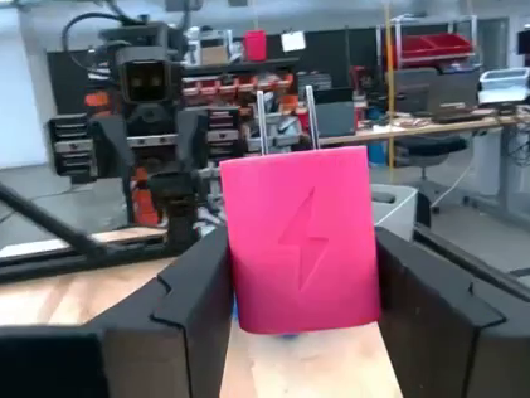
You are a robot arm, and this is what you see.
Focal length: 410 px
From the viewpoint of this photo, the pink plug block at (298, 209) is 8.2cm away.
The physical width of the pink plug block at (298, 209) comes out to 3.1cm.
